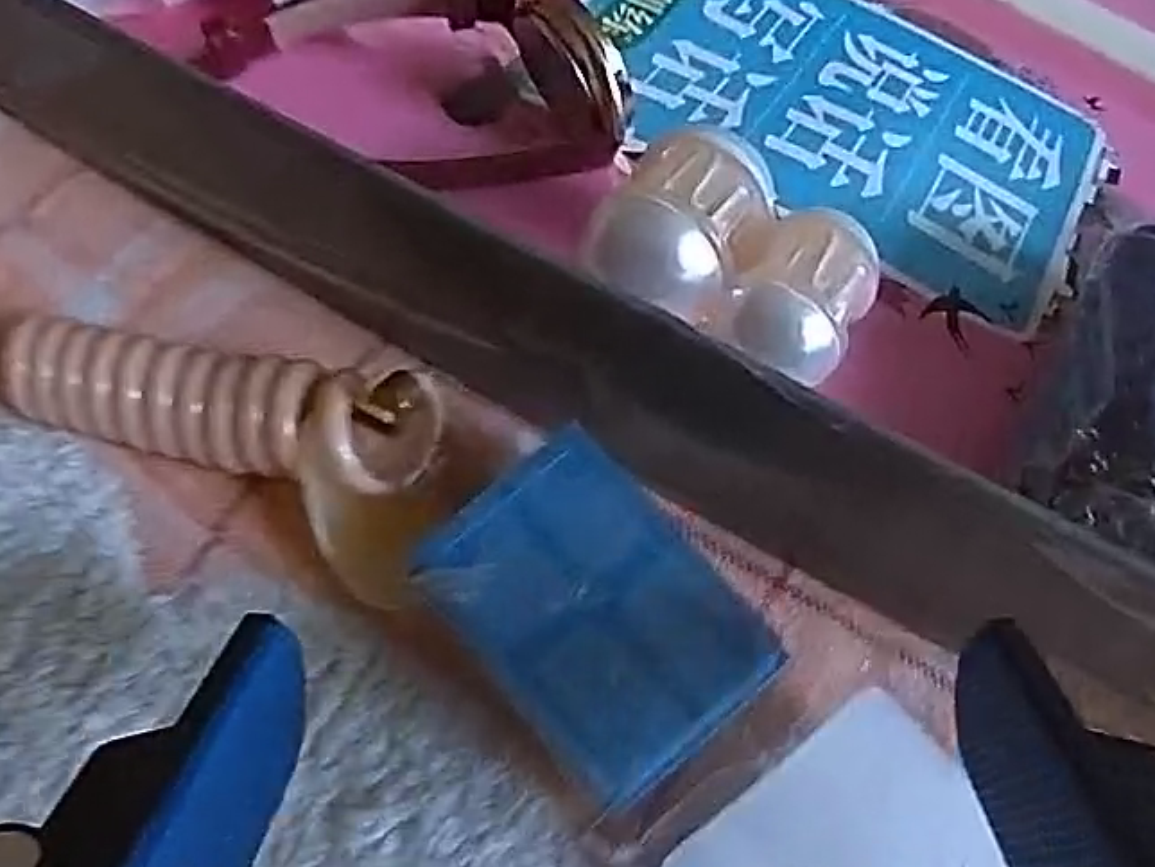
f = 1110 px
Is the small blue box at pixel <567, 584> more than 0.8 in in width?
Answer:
yes
